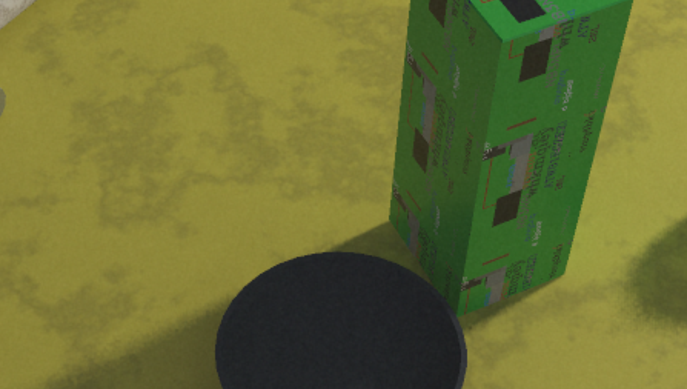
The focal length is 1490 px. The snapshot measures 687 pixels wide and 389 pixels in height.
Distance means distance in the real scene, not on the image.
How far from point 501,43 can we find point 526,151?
0.081m

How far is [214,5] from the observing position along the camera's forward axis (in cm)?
91.2

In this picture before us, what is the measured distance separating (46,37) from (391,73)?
206mm

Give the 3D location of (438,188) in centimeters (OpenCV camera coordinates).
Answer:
(4.7, -0.3, 72.8)

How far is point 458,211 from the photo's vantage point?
2.345ft

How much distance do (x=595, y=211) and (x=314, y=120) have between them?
0.548 ft

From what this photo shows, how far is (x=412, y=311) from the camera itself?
747 mm

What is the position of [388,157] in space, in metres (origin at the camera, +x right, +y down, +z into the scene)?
(0.025, -0.021, 0.835)

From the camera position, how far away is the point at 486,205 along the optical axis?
27.56 inches

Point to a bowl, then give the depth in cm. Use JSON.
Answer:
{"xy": [340, 355], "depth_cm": 74.1}

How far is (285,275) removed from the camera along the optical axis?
0.748m

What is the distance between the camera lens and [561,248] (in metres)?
0.763

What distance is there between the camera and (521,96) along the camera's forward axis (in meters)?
0.651

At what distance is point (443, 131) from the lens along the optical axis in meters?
0.701

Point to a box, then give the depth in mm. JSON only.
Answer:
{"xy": [501, 100], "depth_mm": 646}
